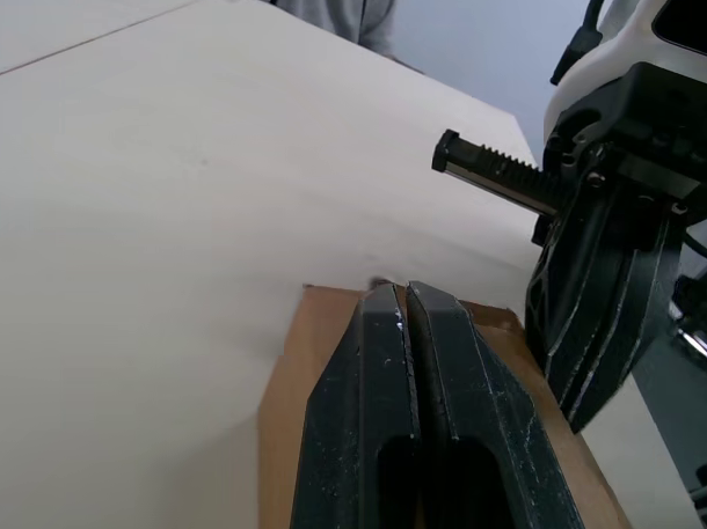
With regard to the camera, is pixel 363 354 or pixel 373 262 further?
pixel 373 262

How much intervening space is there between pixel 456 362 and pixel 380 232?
209 mm

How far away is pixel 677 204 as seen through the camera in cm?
12.3

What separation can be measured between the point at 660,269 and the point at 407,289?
0.234 feet

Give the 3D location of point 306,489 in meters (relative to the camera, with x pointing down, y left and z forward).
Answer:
(0.027, 0.006, 0.054)

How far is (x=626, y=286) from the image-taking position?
0.369 feet

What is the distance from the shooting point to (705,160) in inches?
4.35

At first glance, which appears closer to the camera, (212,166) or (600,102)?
(600,102)

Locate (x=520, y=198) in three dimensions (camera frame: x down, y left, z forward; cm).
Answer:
(-2.1, -5.4, 14.6)

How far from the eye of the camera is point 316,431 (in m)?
0.06

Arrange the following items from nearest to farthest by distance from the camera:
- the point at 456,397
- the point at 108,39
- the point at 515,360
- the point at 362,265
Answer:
the point at 456,397
the point at 515,360
the point at 362,265
the point at 108,39

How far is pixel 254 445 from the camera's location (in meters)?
0.14

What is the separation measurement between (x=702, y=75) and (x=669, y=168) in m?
0.03

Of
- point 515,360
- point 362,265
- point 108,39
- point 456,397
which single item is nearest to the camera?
point 456,397

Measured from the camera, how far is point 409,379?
0.06 m

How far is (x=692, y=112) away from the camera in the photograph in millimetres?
110

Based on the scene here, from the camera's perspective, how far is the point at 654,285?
0.11 meters

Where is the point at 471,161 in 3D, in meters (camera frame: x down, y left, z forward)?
(-0.034, -0.039, 0.149)

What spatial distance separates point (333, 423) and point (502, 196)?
0.371ft

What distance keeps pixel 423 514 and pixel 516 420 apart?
1.8cm

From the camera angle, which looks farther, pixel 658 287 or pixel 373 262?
pixel 373 262

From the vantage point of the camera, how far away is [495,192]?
0.15 meters

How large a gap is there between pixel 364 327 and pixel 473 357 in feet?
0.06
